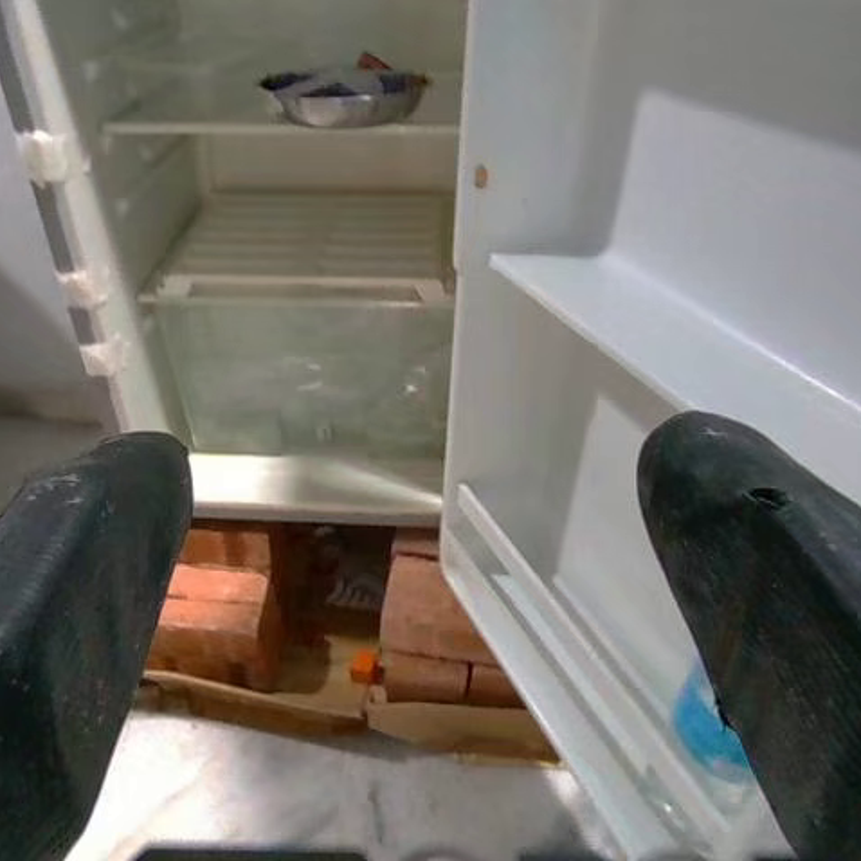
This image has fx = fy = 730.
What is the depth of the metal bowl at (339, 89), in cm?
68.2
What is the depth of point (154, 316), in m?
0.837
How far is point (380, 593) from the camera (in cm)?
107.5
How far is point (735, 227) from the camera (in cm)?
40.8
